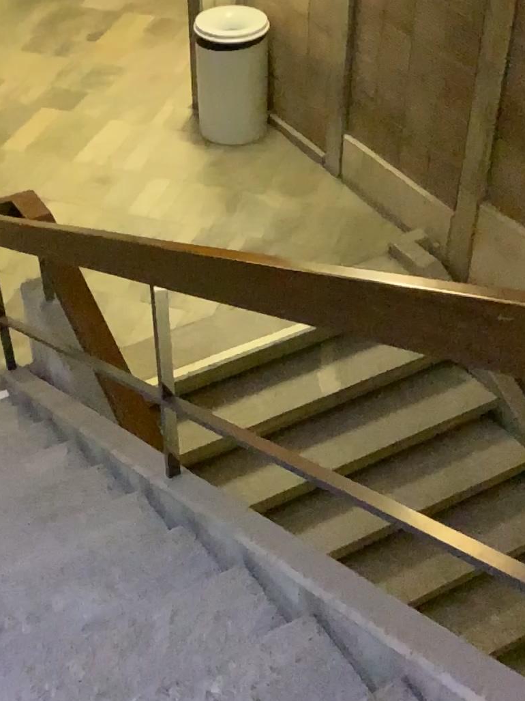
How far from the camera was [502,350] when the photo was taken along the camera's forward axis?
1539 millimetres

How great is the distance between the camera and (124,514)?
329 cm

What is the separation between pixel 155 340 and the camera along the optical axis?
2.88 m

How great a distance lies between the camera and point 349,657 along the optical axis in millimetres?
2250

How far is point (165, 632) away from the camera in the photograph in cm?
259

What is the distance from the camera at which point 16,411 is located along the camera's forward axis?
4604 millimetres

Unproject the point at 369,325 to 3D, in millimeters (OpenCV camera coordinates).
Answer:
(179, -43, 1824)

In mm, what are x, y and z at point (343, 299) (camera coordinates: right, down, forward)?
(142, -89, 1896)

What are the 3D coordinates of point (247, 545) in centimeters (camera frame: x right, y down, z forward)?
(-4, 49, 270)

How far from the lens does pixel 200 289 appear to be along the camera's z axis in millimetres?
2399

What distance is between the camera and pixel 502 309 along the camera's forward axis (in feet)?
5.04

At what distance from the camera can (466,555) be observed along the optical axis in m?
1.85
